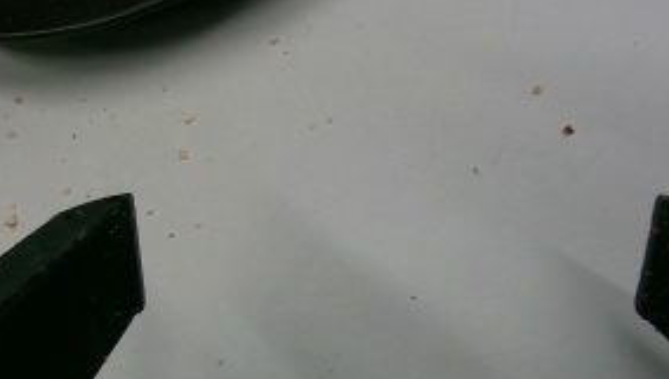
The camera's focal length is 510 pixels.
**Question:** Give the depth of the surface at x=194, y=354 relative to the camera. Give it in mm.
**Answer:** 119mm.

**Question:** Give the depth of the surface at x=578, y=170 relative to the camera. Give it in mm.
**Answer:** 124mm.

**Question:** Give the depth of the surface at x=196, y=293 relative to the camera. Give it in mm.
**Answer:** 127mm.

